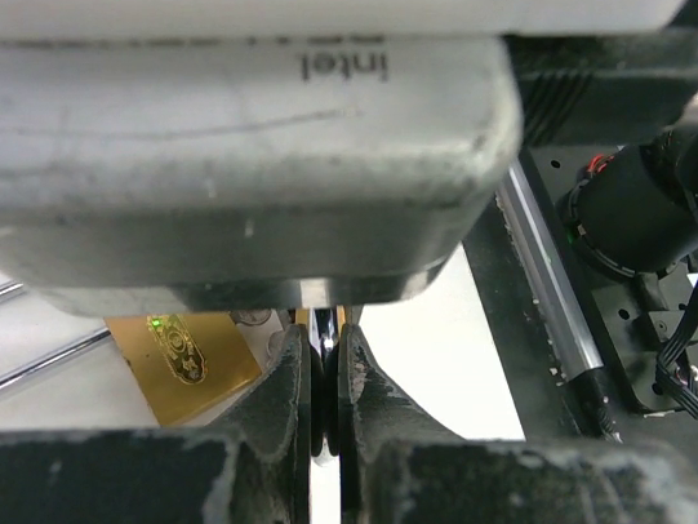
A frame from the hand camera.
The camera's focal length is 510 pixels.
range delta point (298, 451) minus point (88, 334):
-4 in
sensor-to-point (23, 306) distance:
8 in
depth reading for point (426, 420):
3 in
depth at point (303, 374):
4 in
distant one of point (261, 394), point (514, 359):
point (514, 359)
